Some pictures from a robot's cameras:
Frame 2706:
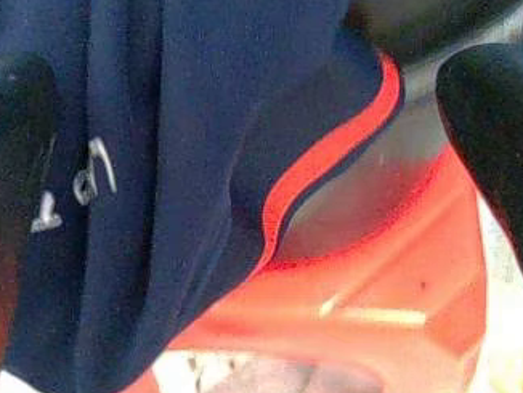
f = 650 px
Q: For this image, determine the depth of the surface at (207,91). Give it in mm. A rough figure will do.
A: 113 mm
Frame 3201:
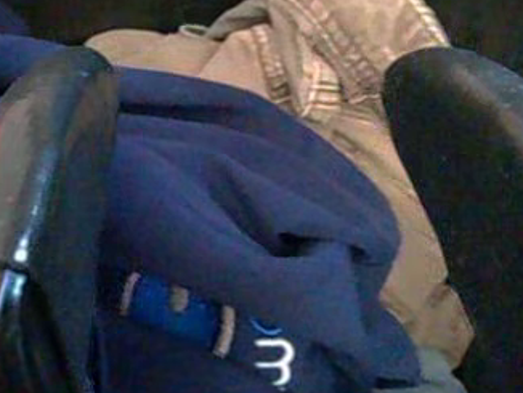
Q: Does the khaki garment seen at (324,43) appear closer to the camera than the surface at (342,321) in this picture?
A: No
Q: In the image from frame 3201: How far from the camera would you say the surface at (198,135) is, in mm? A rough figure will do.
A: 156 mm
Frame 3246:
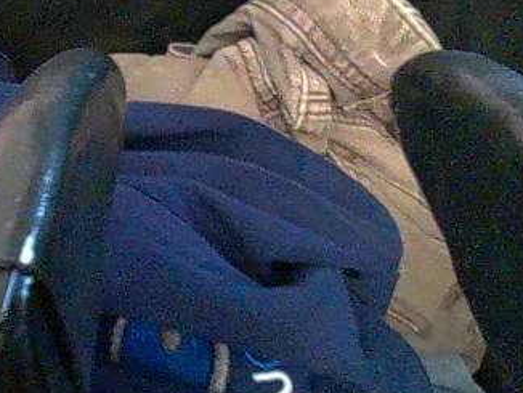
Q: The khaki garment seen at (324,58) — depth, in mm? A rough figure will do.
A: 259 mm
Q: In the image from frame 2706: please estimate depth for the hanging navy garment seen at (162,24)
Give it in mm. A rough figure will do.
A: 106 mm
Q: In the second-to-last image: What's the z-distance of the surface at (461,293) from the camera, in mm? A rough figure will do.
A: 88 mm
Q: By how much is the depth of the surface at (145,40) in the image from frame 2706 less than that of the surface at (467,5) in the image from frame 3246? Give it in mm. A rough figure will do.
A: 155 mm
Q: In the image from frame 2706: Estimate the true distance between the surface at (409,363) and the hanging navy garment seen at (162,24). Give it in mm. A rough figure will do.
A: 314 mm
